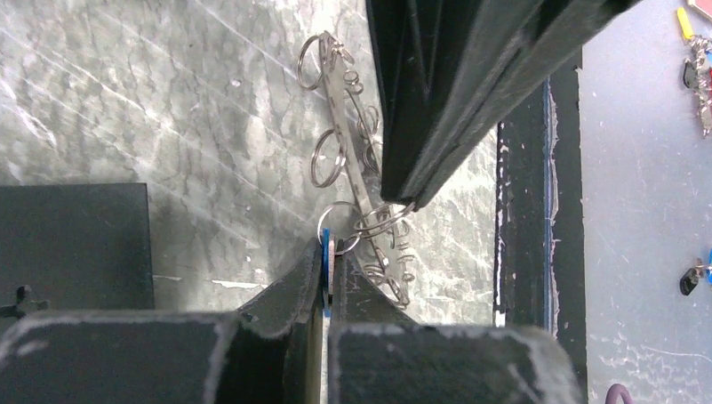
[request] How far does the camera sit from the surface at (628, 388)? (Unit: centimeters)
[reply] 38.3cm.
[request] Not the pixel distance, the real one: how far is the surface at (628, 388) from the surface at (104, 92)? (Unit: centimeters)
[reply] 50.4cm.
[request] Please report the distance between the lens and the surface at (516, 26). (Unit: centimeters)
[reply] 9.3cm.
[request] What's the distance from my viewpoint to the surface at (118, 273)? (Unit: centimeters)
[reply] 16.4cm.
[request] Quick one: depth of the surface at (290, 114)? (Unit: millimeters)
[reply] 241mm.
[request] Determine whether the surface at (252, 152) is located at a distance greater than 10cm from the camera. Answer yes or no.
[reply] Yes.
